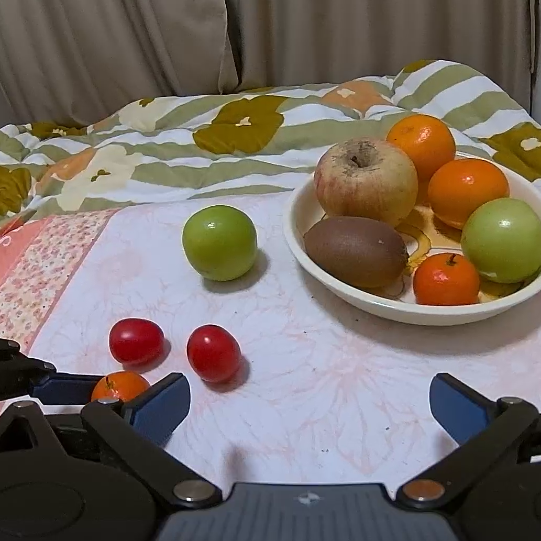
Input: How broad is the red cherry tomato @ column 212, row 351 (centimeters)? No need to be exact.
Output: Looks like 3cm.
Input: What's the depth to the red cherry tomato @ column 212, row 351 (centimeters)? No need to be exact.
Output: About 20cm.
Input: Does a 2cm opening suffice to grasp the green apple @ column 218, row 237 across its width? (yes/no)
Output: no
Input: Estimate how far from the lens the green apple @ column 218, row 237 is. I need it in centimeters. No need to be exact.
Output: That's 25cm.
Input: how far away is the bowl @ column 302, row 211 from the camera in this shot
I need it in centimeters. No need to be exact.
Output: 29cm from the camera.
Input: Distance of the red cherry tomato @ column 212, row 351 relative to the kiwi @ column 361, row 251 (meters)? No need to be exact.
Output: approx 0.10m
